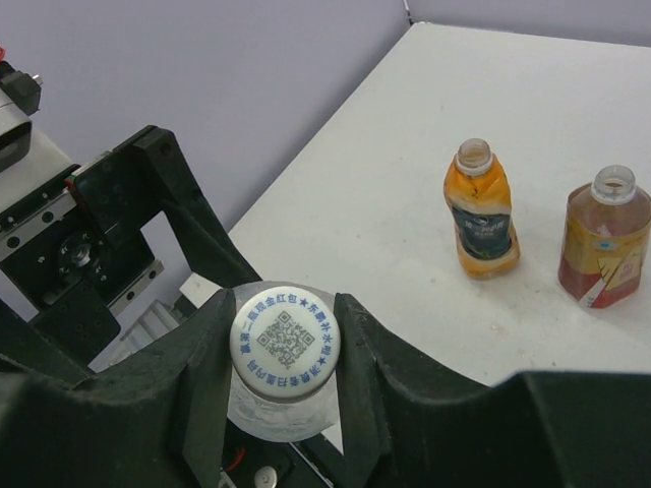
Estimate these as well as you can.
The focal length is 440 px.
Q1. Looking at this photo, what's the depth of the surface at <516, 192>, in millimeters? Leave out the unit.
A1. 610

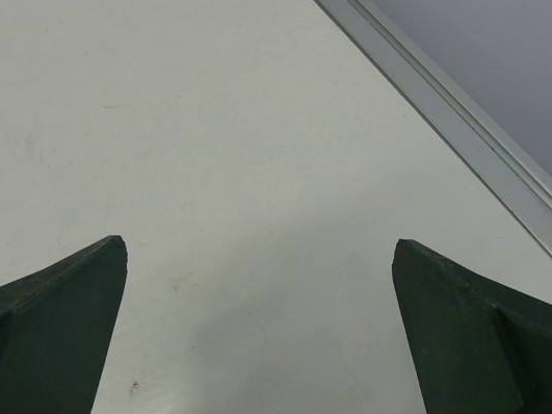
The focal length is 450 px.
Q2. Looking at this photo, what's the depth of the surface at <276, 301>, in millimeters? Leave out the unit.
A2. 235

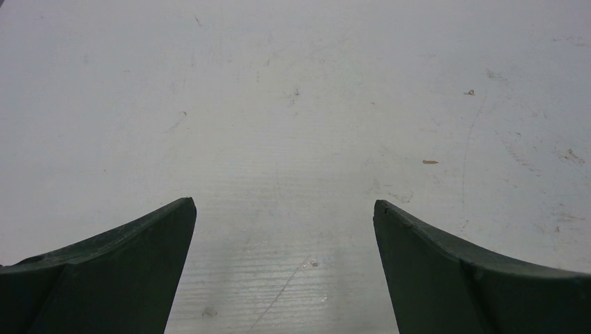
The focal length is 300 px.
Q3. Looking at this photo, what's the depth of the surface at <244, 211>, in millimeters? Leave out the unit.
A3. 211

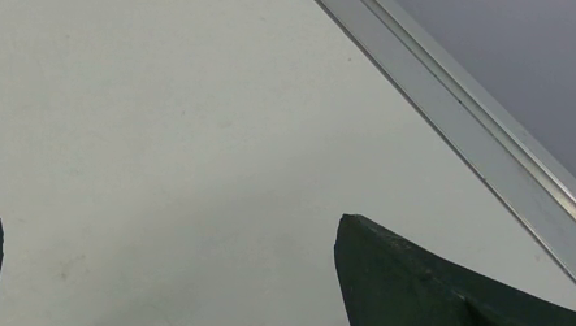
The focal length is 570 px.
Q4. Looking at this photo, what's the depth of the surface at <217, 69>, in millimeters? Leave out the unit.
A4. 294

